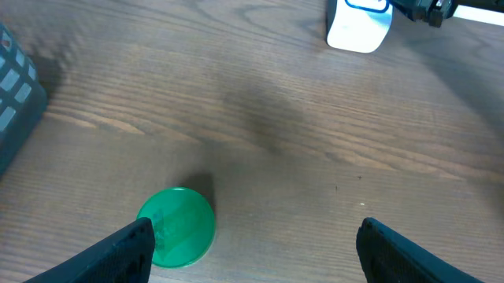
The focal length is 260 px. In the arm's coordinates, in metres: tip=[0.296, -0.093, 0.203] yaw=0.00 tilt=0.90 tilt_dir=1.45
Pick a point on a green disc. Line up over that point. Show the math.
Green disc: at (177, 209)
Spot straight below the gripper: (224, 250)
Error right in the image ≈ -0.044 m
Error up in the image ≈ 0.029 m
Image right, in the arm's axes = (cos(yaw), sin(yaw)) = (cos(0.00), sin(0.00)) = (1.000, 0.000)
Image up, in the arm's axes = (-sin(yaw), cos(yaw)) = (0.000, 1.000)
Move = error right * image right + error up * image up = -0.044 * (1.000, 0.000) + 0.029 * (0.000, 1.000) = (-0.044, 0.029) m
Target = tip + move = (0.296, -0.093) + (-0.044, 0.029) = (0.252, -0.064) m
Distance to move = sqrt((-0.044)^2 + 0.029^2) = 0.053 m
Already lined up (within 0.02 m)? 0.053 >= 0.02, so no
